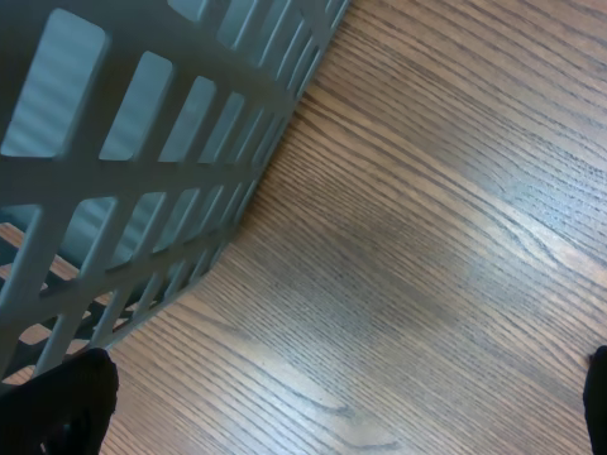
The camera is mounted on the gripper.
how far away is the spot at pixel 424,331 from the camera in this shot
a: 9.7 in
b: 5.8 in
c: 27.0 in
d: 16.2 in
a: 9.7 in
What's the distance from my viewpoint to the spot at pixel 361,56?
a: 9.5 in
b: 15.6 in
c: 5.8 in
a: 9.5 in
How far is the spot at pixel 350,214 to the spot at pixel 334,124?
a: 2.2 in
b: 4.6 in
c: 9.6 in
a: 2.2 in
